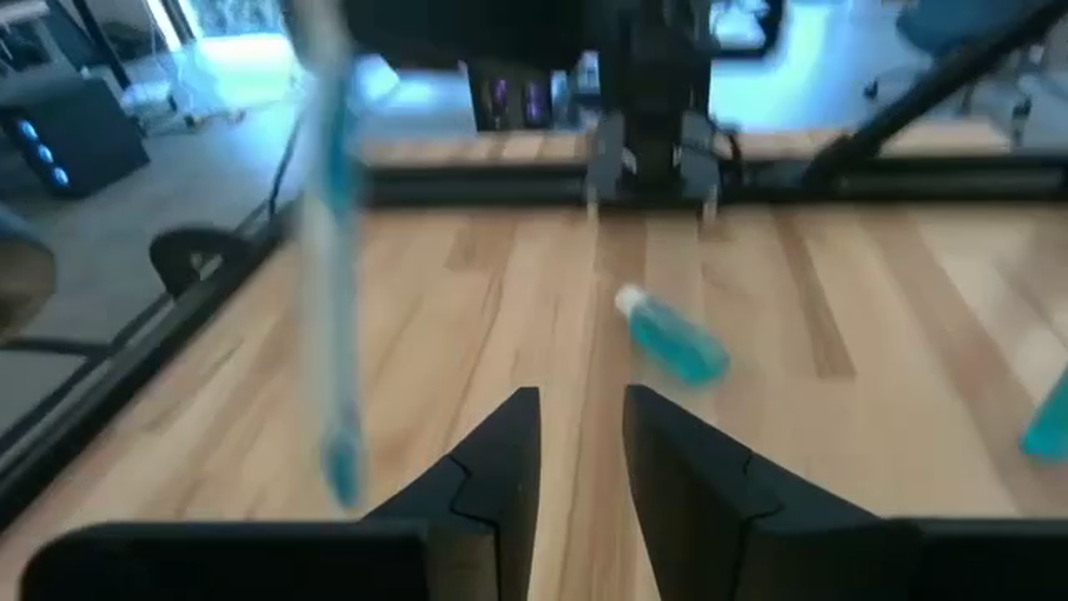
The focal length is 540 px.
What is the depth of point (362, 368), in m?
0.386
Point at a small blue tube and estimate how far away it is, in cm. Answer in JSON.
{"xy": [680, 348], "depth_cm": 34.3}
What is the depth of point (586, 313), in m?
0.408
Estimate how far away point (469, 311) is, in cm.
42.5
